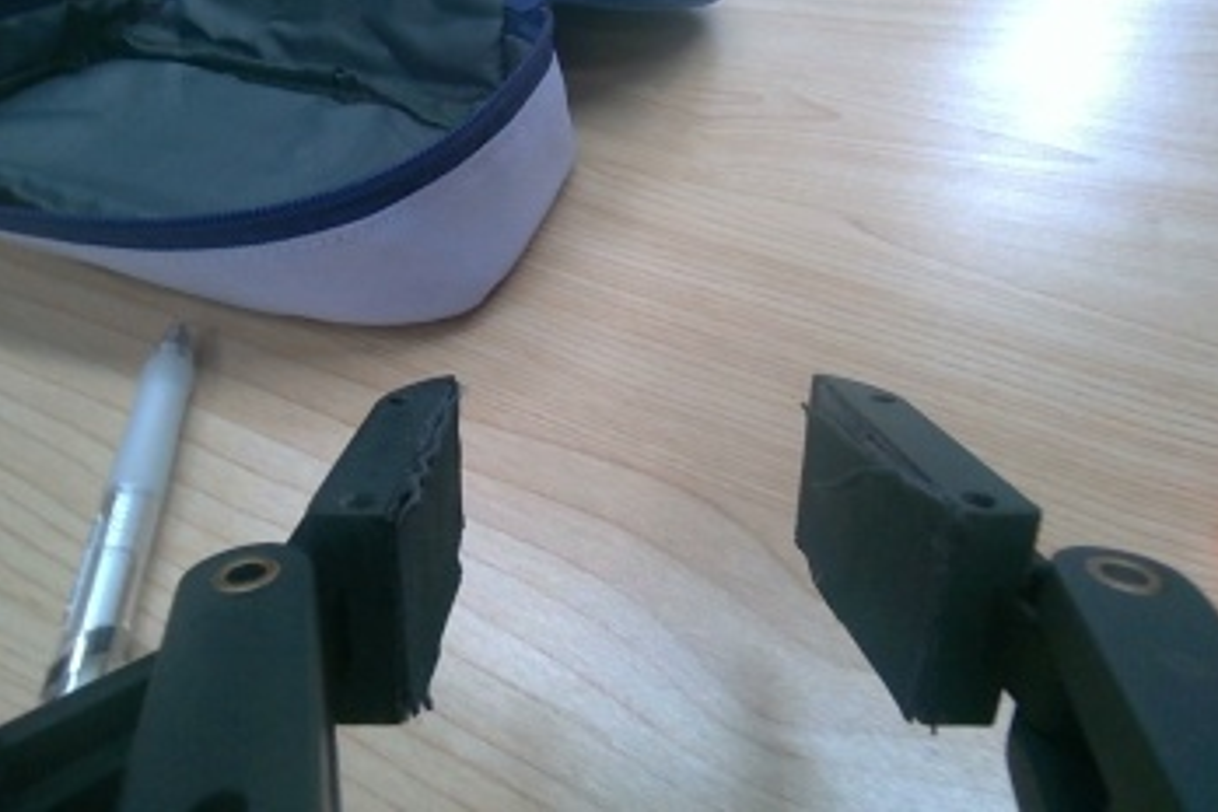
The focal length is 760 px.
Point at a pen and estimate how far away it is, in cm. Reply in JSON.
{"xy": [131, 505], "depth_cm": 15.9}
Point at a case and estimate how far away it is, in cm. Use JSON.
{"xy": [232, 131], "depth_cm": 25.1}
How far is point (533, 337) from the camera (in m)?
0.189
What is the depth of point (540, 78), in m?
0.195
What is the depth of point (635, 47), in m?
0.279
